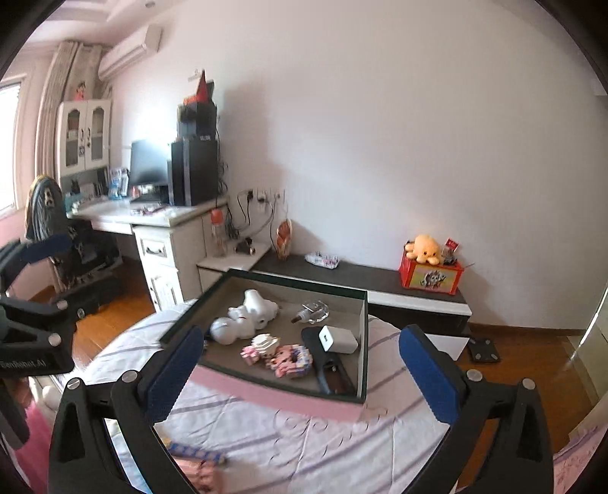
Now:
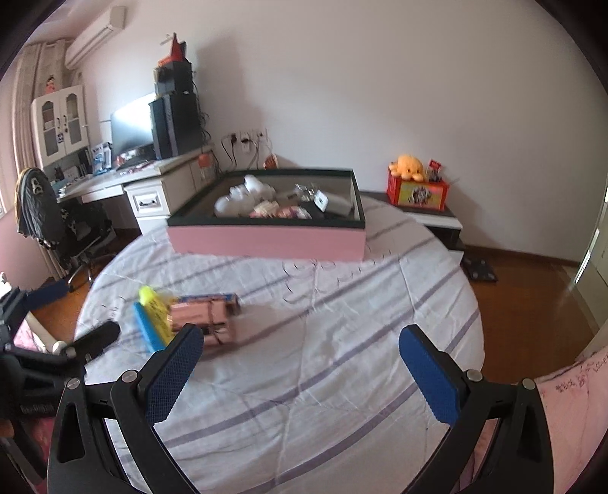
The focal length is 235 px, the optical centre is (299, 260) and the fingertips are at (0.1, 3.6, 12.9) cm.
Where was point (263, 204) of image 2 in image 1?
[262, 338]
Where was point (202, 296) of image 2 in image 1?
[192, 448]
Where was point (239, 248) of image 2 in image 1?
[233, 390]
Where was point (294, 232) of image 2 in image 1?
[288, 396]
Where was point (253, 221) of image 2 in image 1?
[248, 377]
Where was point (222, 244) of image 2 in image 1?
[214, 383]
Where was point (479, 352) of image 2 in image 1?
out of view
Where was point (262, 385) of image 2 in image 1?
out of view
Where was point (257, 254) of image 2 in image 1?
[250, 399]
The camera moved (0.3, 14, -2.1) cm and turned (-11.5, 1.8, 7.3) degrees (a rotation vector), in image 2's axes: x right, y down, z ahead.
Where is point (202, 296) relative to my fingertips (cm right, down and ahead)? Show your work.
In image 1: (192, 448)
Lens distortion: too large to triangulate
Depth by eye ~ 22.9 cm
Right of the camera ~ -10.1 cm
Down from the camera ~ 3.7 cm
From the fingertips = (right, down, depth) - fingertips = (-10.1, 3.7, 22.9) - (0.1, 3.6, 12.9) = (-10.2, 0.1, 10.0) cm
Would closing now pinch that exact spot? no
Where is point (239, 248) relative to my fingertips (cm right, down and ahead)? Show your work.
In image 1: (233, 390)
Lens distortion: too large to triangulate
Depth by eye ~ 30.4 cm
Right of the camera = (x - centre x) * depth / focal length = (239 - 299) * 30.4 / 235 = -7.8 cm
Down from the camera = (y - centre y) * depth / focal length = (248 - 260) * 30.4 / 235 = -1.6 cm
From the fingertips = (right, down, depth) - fingertips = (-7.8, -1.6, 30.4) - (0.1, 3.6, 12.9) = (-7.9, -5.2, 17.5) cm
Would closing now pinch that exact spot? no
